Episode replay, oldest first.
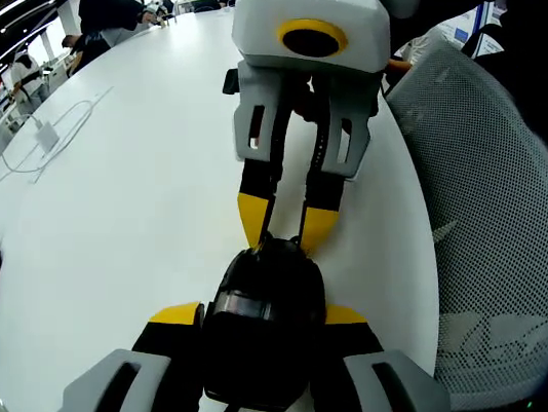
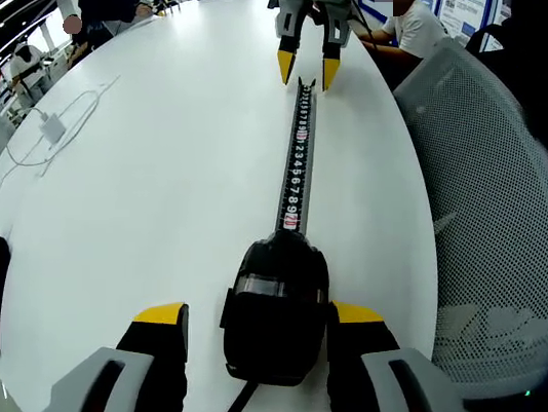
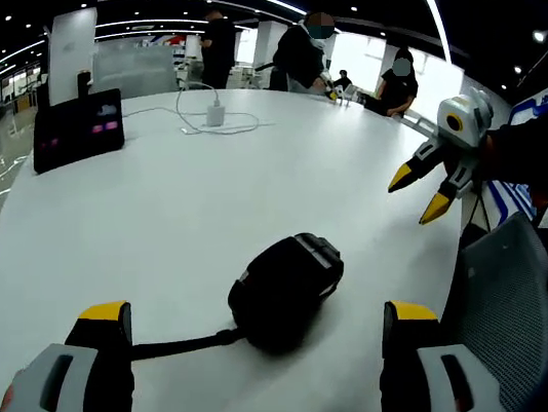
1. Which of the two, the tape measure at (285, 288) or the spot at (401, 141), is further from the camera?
I'd go with the spot at (401, 141).
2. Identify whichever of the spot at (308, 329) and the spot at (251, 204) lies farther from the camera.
Looks like the spot at (251, 204).
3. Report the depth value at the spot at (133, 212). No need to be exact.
Looks like 243 mm.
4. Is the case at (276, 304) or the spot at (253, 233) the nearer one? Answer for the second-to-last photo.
The case at (276, 304) is nearer.
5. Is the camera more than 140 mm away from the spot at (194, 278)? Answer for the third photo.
Yes.
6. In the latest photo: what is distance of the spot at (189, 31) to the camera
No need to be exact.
Its depth is about 4242 mm.
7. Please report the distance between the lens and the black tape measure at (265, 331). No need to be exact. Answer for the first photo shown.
69 mm from the camera.
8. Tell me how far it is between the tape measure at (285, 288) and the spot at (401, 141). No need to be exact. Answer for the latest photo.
That's roughly 1067 mm.
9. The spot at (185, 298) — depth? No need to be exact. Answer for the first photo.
I'd estimate 146 mm.
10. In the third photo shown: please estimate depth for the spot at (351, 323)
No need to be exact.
184 mm.
